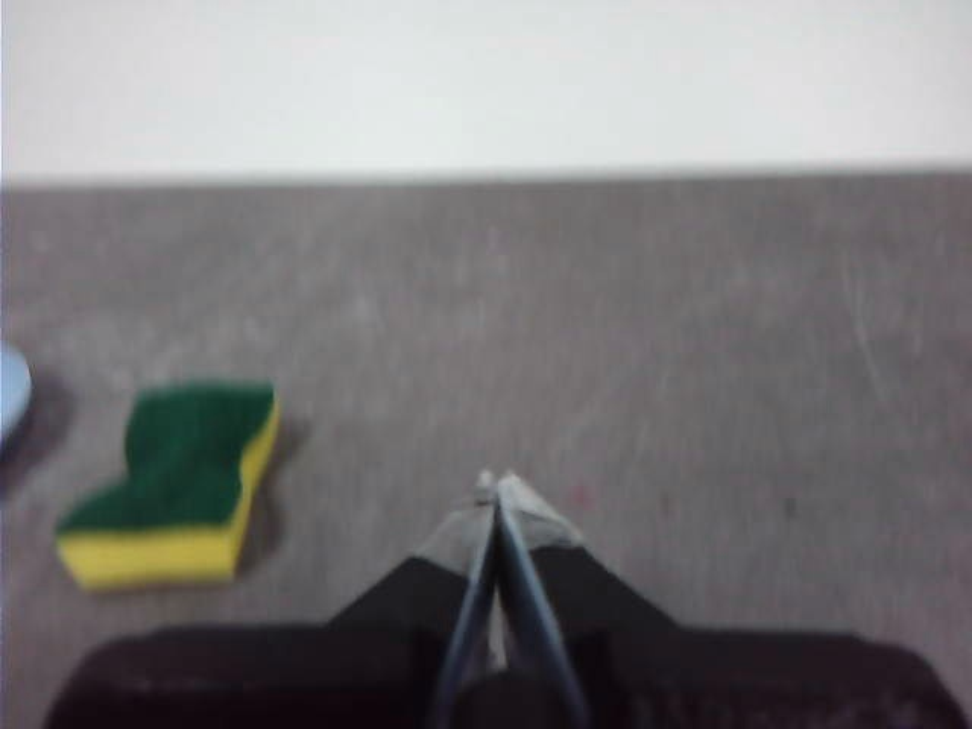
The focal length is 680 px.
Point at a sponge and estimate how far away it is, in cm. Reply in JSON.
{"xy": [167, 524], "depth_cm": 27.7}
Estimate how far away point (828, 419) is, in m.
0.354
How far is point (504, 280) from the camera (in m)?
0.520
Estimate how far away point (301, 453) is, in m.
0.351
